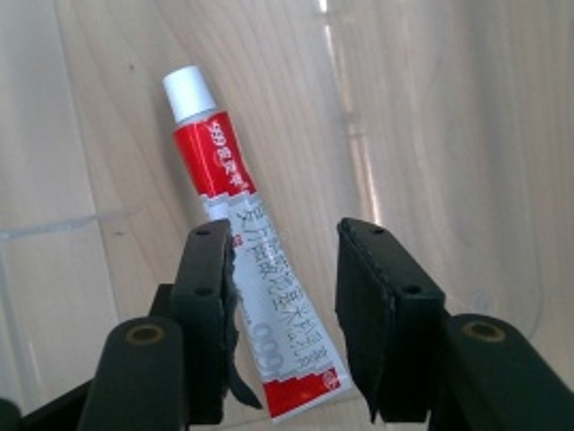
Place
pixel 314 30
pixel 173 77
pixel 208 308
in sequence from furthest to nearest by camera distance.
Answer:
pixel 314 30, pixel 173 77, pixel 208 308

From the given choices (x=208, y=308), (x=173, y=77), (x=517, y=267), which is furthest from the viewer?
(x=517, y=267)

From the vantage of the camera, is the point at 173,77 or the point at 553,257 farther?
the point at 553,257

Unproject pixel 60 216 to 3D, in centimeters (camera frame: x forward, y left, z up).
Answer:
(16.4, 8.3, 0.0)

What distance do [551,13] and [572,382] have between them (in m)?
0.156

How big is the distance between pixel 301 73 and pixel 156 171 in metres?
0.066

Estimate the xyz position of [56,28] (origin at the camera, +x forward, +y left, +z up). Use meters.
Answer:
(0.161, 0.083, 0.067)

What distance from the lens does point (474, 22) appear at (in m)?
0.191

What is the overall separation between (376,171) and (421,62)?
46 millimetres

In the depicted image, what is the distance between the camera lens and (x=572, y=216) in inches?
8.06

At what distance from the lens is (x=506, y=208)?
19.8 cm

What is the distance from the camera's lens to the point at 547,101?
199 millimetres

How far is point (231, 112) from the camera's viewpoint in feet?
0.571

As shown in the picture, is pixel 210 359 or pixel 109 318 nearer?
pixel 210 359

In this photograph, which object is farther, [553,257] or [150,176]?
[553,257]

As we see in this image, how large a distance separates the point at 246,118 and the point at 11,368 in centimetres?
12.8

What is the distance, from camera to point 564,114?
0.659ft

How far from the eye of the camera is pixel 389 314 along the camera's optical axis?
7.5cm

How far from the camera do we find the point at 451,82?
0.625 feet

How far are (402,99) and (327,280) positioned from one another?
0.077m

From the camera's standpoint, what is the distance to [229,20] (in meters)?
0.172

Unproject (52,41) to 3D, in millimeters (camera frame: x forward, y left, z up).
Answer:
(161, 84, 63)
